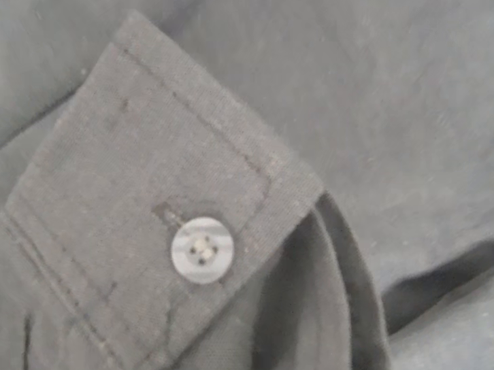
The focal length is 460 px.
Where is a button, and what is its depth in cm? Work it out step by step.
Pixel: (201, 249)
Edge pixels: (170, 250), (235, 250)
Apparent size = 235 − 170 = 65 px
Physical size ≈ 1.1 cm
Depth = focal length × physical size ÷ apparent size = 460 × 1.1 ÷ 65 = 7.8 cm
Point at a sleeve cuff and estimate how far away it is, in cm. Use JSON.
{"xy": [140, 239], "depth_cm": 7.8}
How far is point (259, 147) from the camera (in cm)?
7.6
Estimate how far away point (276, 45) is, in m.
0.18
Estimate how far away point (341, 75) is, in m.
0.17
